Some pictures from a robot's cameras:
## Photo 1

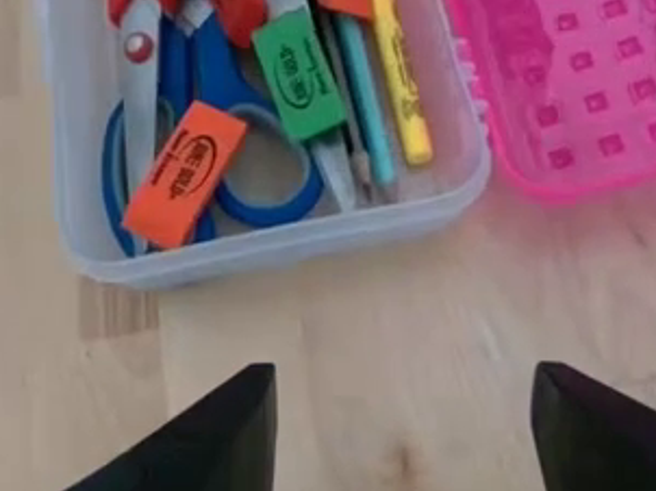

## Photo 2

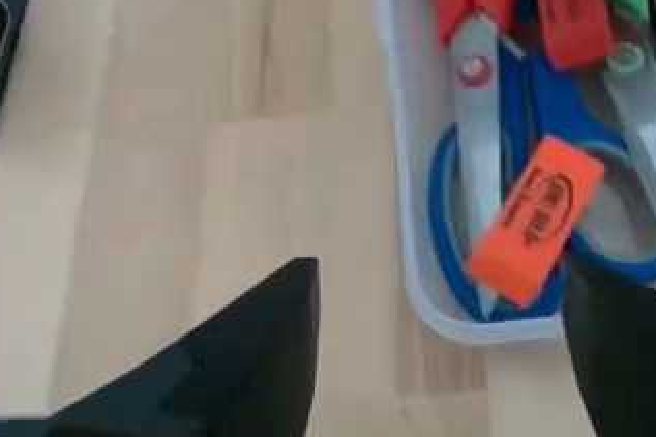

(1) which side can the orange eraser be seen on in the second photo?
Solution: right
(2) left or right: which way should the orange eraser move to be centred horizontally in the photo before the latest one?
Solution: right
